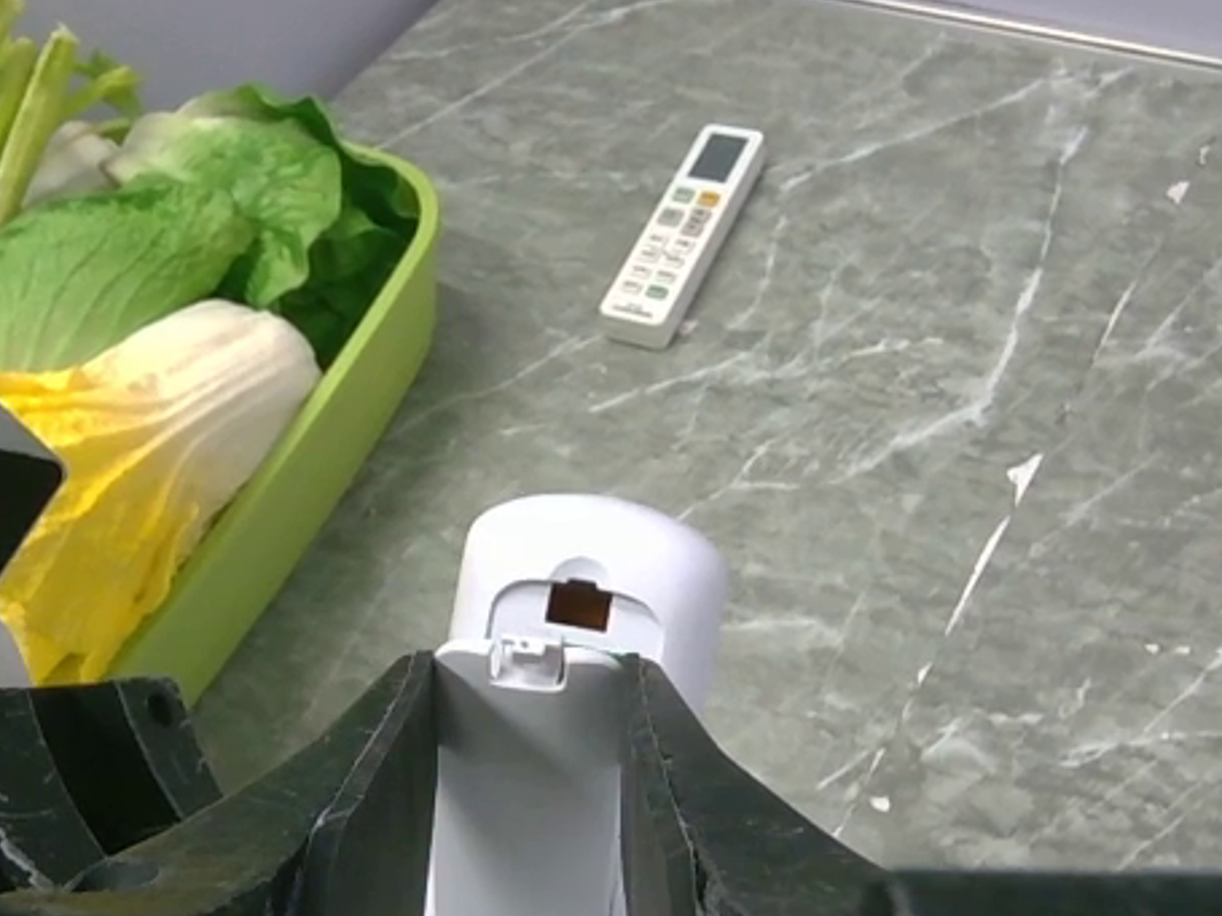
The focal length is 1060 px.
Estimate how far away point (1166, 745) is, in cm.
37.8
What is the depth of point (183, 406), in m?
0.39
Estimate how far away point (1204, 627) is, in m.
0.40
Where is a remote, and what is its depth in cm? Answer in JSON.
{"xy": [643, 310], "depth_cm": 51.8}
